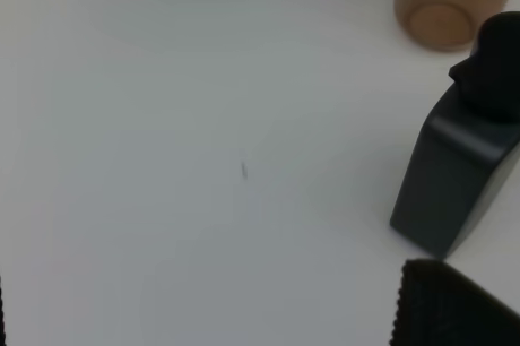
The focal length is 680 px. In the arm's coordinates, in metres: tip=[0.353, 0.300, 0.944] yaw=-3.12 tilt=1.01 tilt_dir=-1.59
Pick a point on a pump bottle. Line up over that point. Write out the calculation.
Pump bottle: pixel (468, 162)
Where the gripper would land: below the image
Error right in the image ≈ 0.123 m
Error up in the image ≈ 0.098 m
Image right, in the arm's axes = (cos(yaw), sin(yaw)) = (cos(-3.12), sin(-3.12)) = (-1.000, -0.022)
Image up, in the arm's axes = (-sin(yaw), cos(yaw)) = (0.022, -1.000)
Move = error right * image right + error up * image up = 0.123 * (-1.000, -0.022) + 0.098 * (0.022, -1.000) = (-0.121, -0.101) m
New position = tip + move = (0.353, 0.300) + (-0.121, -0.101) = (0.232, 0.199) m
Distance to move = sqrt((-0.121)^2 + (-0.101)^2) = 0.158 m
Lined up already (within 0.02 m)? 0.158 >= 0.02, so no
